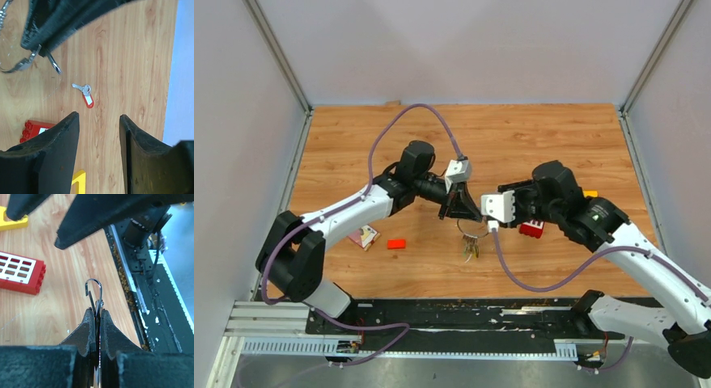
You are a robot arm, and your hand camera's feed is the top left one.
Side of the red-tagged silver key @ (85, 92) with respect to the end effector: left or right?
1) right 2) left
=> 2) left
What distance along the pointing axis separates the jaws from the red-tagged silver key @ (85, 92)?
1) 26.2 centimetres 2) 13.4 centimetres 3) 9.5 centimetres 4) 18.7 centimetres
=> 4) 18.7 centimetres
